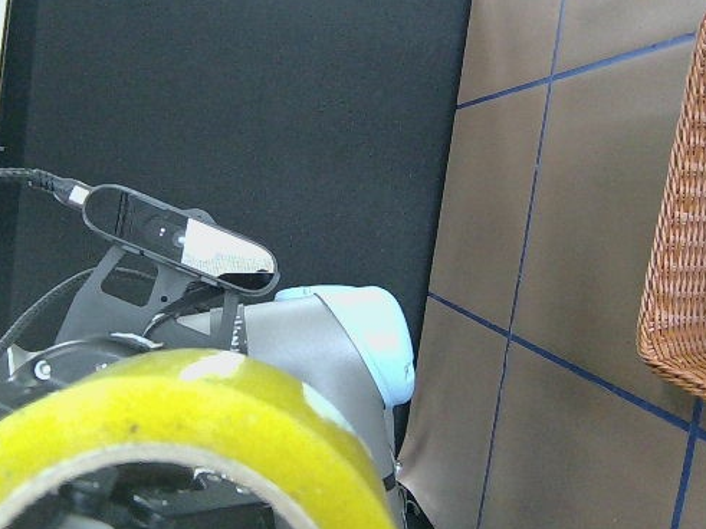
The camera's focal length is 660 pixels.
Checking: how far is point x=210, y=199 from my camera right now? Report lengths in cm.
135.1 cm
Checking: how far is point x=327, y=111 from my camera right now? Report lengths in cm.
137.1 cm
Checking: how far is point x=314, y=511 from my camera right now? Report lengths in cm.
12.0 cm
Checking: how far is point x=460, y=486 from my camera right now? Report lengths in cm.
117.7 cm
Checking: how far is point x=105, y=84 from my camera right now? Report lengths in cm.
127.4 cm
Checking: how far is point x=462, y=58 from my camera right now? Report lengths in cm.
141.1 cm
